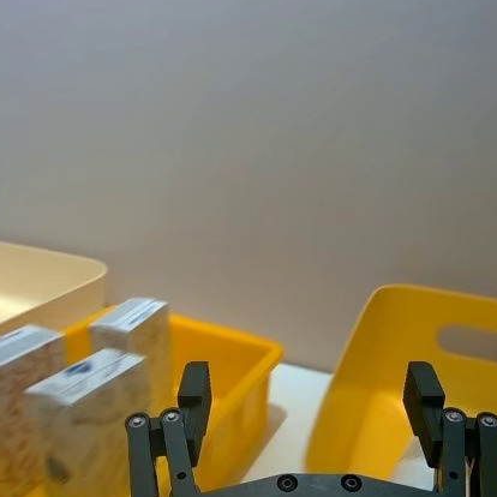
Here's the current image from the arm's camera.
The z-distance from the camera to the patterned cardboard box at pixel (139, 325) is 347 millimetres.
